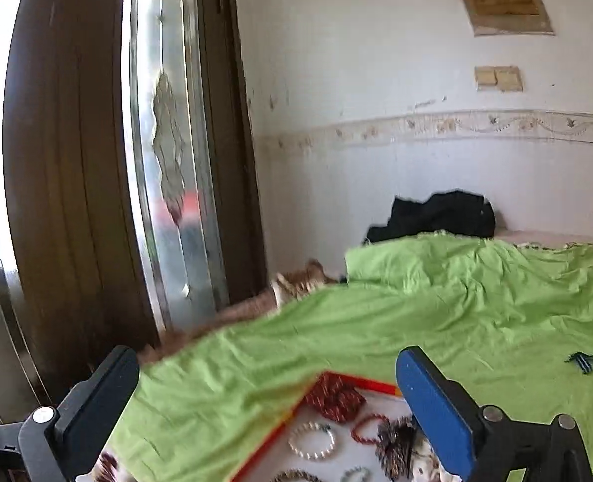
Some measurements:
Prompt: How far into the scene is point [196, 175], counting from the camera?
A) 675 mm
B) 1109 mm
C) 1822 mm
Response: B

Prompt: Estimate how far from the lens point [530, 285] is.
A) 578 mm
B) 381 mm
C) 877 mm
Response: A

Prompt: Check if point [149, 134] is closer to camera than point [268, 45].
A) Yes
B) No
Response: A

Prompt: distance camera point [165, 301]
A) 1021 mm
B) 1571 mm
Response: A

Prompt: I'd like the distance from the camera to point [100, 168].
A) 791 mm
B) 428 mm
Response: A

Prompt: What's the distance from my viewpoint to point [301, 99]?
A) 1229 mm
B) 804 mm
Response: A

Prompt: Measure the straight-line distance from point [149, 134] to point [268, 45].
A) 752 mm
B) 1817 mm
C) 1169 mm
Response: A

